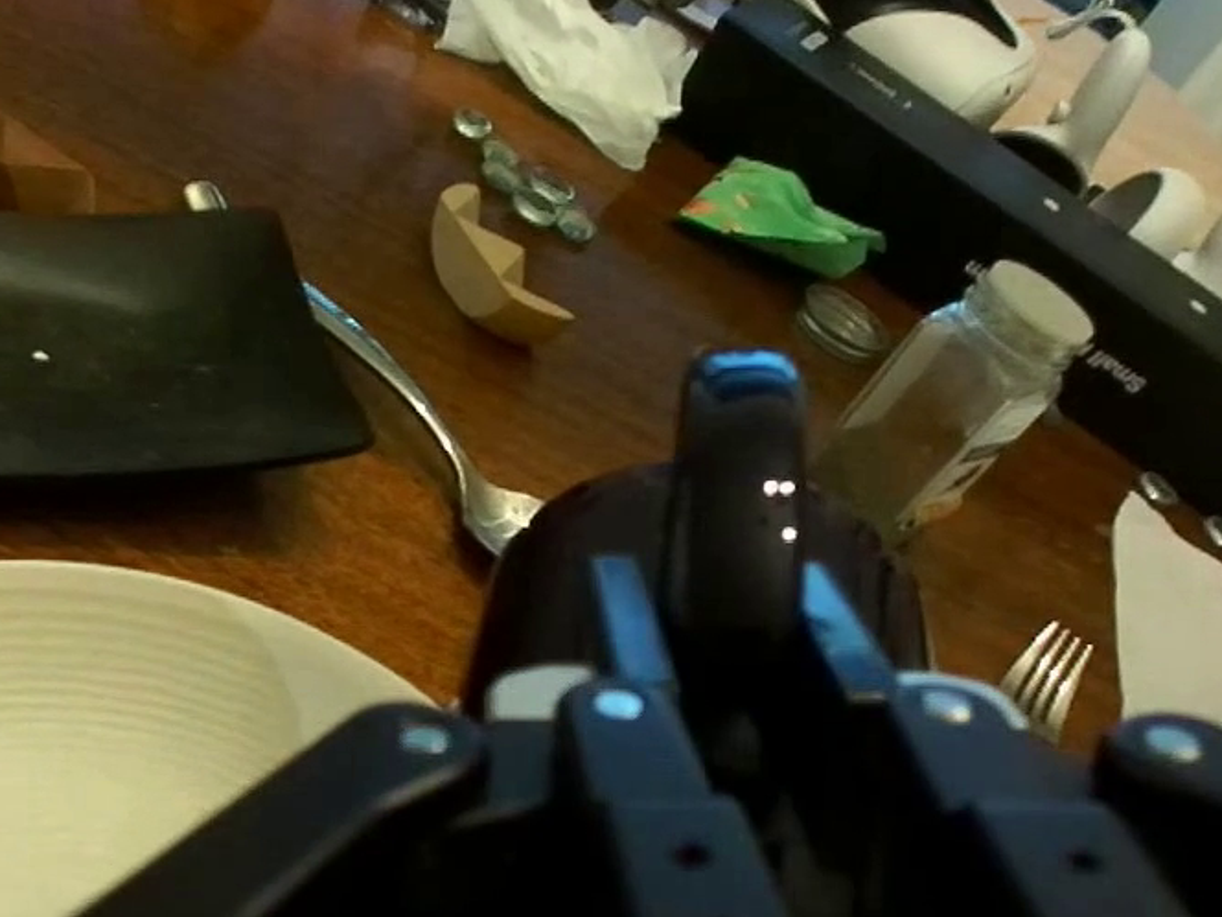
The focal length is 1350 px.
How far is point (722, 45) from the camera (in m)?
0.658
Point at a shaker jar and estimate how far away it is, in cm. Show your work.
Location: (959, 393)
Edges: (897, 349), (1002, 447)
Span in the image = √((1002 - 897)² + (447 - 349)²) = 144 px
Actual span ≈ 4.9 cm
Distance = focal length × actual span / span in the image = 1350 × 4.9 / 144 = 45.9 cm
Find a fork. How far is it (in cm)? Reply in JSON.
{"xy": [1049, 669], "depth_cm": 48.1}
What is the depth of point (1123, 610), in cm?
55.3
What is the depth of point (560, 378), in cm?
49.1
